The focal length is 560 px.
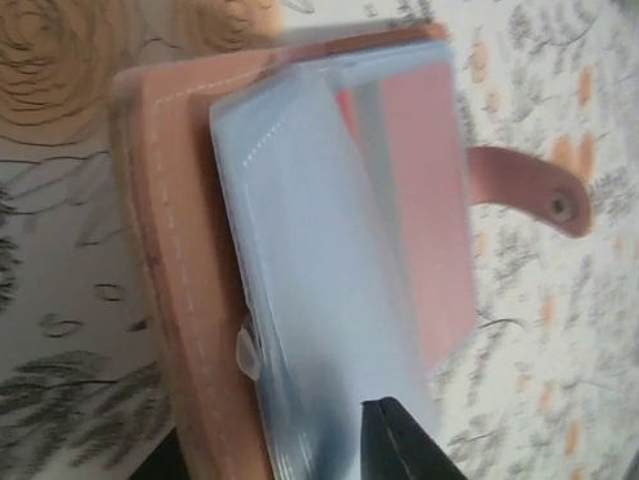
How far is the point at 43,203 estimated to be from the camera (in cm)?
9.0

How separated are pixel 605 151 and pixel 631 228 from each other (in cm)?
10.0

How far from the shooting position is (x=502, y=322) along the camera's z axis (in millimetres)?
245

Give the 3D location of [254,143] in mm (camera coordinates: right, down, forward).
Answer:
(-10, -15, 89)

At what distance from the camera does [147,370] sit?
109 millimetres

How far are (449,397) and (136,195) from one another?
0.557 feet

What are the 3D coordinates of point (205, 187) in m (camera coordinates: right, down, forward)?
(-0.017, -0.008, 0.080)

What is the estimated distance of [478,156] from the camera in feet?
0.628

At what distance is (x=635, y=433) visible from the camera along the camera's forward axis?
49.1 cm

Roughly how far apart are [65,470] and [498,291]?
184 mm

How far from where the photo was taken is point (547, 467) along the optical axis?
1.026 ft

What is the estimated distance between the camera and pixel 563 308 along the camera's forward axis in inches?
12.11

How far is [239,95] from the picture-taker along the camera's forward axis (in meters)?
0.091

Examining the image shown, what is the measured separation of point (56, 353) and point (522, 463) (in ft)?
0.835

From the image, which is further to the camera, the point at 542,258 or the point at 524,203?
the point at 542,258

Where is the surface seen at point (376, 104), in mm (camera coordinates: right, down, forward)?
(14, -33, 137)

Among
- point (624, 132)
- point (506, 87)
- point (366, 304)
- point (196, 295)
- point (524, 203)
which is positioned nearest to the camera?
point (196, 295)

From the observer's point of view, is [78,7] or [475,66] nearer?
[78,7]

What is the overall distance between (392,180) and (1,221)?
91 mm

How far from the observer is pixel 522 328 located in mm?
263

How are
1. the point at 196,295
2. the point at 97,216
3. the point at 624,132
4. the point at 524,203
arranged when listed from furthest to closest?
the point at 624,132
the point at 524,203
the point at 97,216
the point at 196,295

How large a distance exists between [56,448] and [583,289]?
0.309 m

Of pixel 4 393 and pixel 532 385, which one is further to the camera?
pixel 532 385
